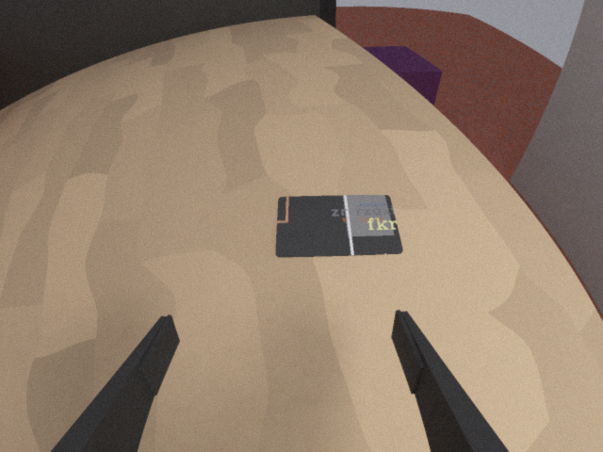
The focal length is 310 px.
- Which one's further back, pixel x=119, y=196 or pixel x=9, y=156?
(a) pixel x=119, y=196
(b) pixel x=9, y=156
- b
- How far is the card located at x=336, y=226 to pixel x=51, y=116?
(a) 180.5 cm
(b) 95.5 cm
(c) 50.5 cm
(d) 341.2 cm
- c
- how far away is the card located at x=336, y=226 from the camera in this shot
(a) 12.4 cm
(b) 21.6 cm
- b
- Camera distance of pixel x=51, y=116?
(a) 87.4 cm
(b) 24.7 cm
(c) 57.3 cm
(d) 37.6 cm
- d
- Distance, pixel x=582, y=391 to pixel x=210, y=226?
(a) 18.4 cm
(b) 74.6 cm
(c) 46.8 cm
(d) 29.3 cm
- d
- Given 7 cm, is pixel x=582, y=391 nearer the camera than that?
(a) Yes
(b) No
- b
